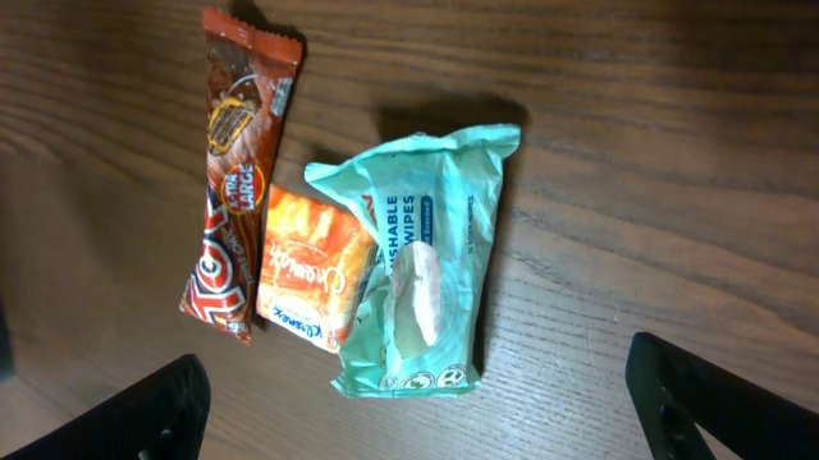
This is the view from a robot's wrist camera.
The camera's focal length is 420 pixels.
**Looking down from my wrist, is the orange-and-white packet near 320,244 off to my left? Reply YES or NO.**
YES

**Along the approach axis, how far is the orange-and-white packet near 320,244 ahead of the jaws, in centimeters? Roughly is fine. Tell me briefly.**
Around 9 cm forward.

